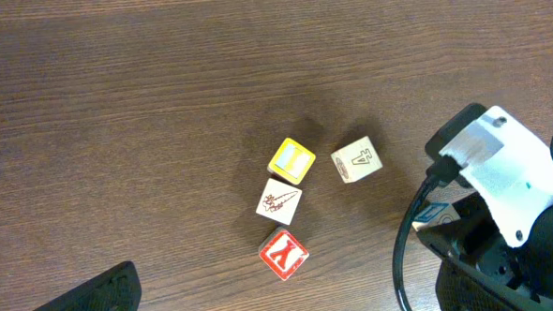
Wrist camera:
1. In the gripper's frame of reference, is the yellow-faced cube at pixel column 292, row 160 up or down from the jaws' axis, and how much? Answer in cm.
3 down
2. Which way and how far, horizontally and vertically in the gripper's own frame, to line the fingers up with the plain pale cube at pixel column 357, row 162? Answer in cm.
6 right, then 4 down
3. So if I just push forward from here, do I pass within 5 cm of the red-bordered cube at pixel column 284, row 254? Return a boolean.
false
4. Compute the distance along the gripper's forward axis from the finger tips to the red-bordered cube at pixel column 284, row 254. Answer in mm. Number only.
119
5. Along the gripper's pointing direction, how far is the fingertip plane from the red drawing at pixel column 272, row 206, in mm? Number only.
138
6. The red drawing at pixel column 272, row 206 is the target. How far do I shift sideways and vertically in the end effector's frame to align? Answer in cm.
1 left, then 6 down
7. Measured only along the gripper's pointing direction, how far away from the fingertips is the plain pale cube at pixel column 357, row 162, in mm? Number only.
165
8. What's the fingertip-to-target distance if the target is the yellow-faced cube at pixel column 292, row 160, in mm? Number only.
163
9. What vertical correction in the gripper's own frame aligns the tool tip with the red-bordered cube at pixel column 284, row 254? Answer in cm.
10 down
